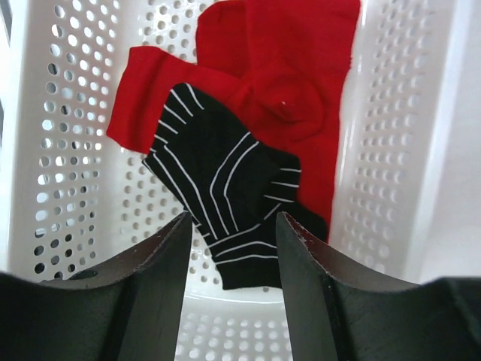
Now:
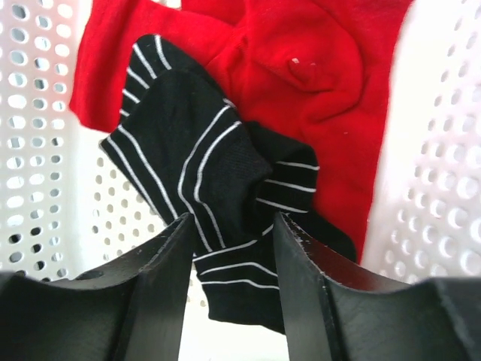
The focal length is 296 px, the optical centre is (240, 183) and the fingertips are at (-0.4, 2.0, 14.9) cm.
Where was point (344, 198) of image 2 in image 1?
[316, 190]
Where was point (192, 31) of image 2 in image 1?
[209, 81]
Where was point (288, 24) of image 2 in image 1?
[279, 80]
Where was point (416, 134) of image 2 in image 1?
[356, 148]
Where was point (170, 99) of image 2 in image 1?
[205, 128]
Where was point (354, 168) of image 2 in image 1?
[321, 170]
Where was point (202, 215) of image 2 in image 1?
[223, 208]
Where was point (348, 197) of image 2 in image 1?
[318, 189]
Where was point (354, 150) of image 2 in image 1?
[320, 158]
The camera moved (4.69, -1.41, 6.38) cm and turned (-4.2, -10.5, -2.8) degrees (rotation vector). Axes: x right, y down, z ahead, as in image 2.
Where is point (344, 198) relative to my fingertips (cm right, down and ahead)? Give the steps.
In image 1: (316, 190)
Lens distortion: small
With the camera's turn undone = (316, 190) rotated by (4.2, 10.5, 2.8) degrees = (378, 173)
Disparity in x = 378 − 344 = 34 px
Pixels from centre = 378 − 240 = 138 px
Depth = (focal length × move right − pixels from centre × move ahead) ÷ disparity = (296 × 4.69 − 138 × 6.38) ÷ 34 = (1388.24 − 880.44) ÷ 34 = 507.8 ÷ 34 = 14.9 cm
Right of the camera = (x − centre x) × depth ÷ focal length = (344 − 240) × 14.9 ÷ 296 = 5.2 cm
Down from the camera = (y − centre y) × depth ÷ focal length = (198 − 183) × 14.9 ÷ 296 = 0.8 cm
Offset = (right, down, depth) − fingertips = (5.2, 0.8, 14.9) − (-0.4, 2.0, 14.9) = (5.6, -1.2, 0.0) cm
Would the fingertips close on that exact spot? no
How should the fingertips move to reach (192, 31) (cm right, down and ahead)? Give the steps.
In image 1: (209, 81)
Lens distortion: small
With the camera's turn undone = (209, 81) rotated by (4.2, 10.5, 2.8) degrees = (269, 56)
Disparity in x = 269 − 192 = 77 px
Pixels from centre = 269 − 240 = 29 px
Depth = (focal length × move right − pixels from centre × move ahead) ÷ disparity = (296 × 4.69 − 29 × 6.38) ÷ 77 = (1388.24 − 185.02) ÷ 77 = 1203.22 ÷ 77 = 15.6 cm
Right of the camera = (x − centre x) × depth ÷ focal length = (192 − 240) × 15.6 ÷ 296 = -2.5 cm
Down from the camera = (y − centre y) × depth ÷ focal length = (31 − 183) × 15.6 ÷ 296 = -8.0 cm
Offset = (right, down, depth) − fingertips = (-2.5, -8.0, 15.6) − (-0.4, 2.0, 14.9) = (-2.1, -10.0, 0.7) cm
Would the fingertips close on that exact spot? no
